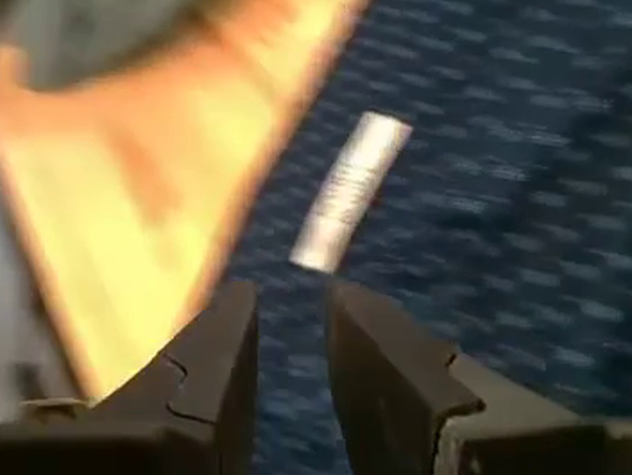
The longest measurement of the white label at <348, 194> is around 8.6 cm.
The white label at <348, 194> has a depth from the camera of 29.0 cm.
